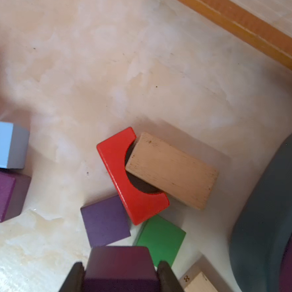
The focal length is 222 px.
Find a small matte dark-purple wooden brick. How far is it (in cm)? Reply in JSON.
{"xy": [121, 287], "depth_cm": 7.9}
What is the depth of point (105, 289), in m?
0.08
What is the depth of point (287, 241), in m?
0.11
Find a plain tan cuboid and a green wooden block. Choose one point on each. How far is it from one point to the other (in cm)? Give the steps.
Plain tan cuboid: pixel (171, 168), depth ≈ 15.4 cm
Green wooden block: pixel (160, 238), depth ≈ 16.1 cm
Offset in the image plane ≈ 4.8 cm
Depth offset = 16.1 - 15.4 = 0.7 cm
Distance = √(offset in the image plane² + depth offset²) = √(4.8² + 0.7²) = 4.9 cm
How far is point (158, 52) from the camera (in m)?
0.20
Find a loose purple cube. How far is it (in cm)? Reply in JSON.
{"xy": [104, 220], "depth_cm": 16.1}
